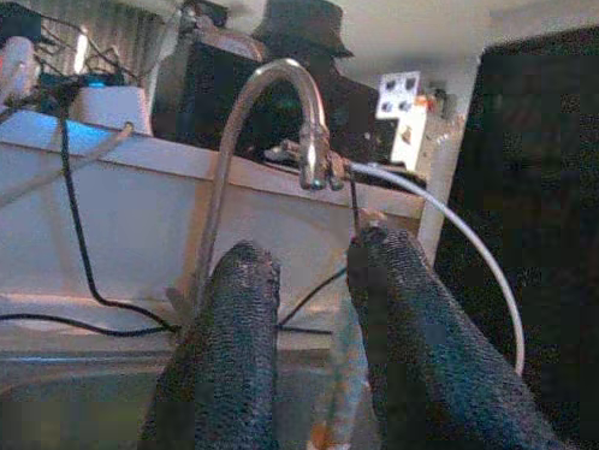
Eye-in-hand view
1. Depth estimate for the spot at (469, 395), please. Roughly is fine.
6 centimetres
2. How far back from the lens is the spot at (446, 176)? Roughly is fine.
65 centimetres
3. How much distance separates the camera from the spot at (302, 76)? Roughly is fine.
43 centimetres
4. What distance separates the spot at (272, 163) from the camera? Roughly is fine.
62 centimetres
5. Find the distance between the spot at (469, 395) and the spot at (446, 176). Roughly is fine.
62 centimetres
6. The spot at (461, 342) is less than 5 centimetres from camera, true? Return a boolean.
false
